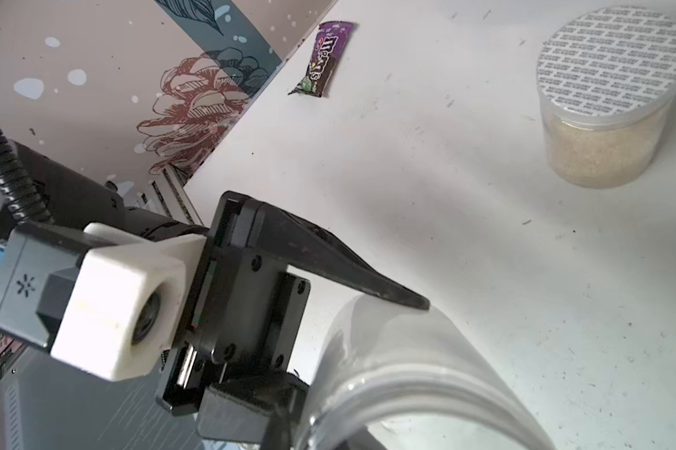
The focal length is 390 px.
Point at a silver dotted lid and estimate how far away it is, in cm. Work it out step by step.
Pixel: (611, 64)
Edges: (613, 7), (613, 124)
Size in pixels = 124 - 7 = 117 px
Real size ≈ 8.4 cm
Distance from the camera = focal length * real size / size in pixels = 390 * 8.4 / 117 = 28.0 cm
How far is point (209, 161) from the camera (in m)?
0.656
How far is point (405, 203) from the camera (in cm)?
44.2
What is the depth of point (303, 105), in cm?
58.3
